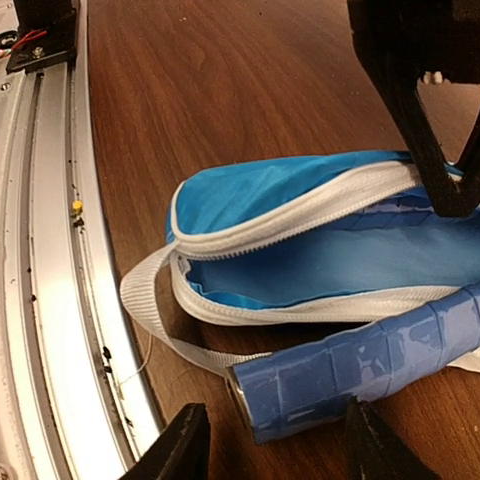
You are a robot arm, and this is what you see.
Question: Would taping a card over the right half of the image leave the bag at pixel <332, 237> mostly uncovered?
Answer: no

Question: Which side of the white strap at pixel <137, 287> do I nudge, right or left, so it ends up farther from the middle of the image?
Answer: right

